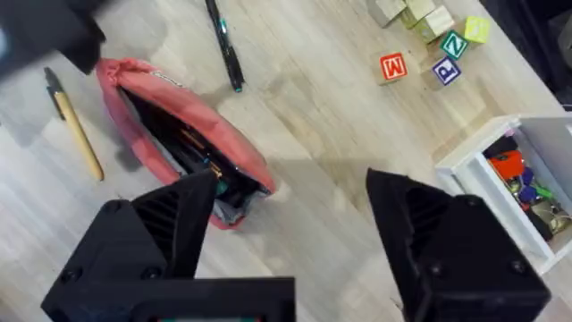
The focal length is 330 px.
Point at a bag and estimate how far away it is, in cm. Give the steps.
Position in the image: (183, 141)
Edges: (96, 68), (250, 199)
Size in pixels = √((250 - 96)² + (199 - 68)²) = 202 px
Actual size ≈ 20.5 cm
Depth = focal length · actual size / size in pixels = 330 · 20.5 / 202 = 33.5 cm
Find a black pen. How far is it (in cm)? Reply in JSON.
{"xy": [229, 55], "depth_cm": 40.6}
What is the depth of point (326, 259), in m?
0.427
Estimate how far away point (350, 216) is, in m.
0.430
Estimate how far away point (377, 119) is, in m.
0.433
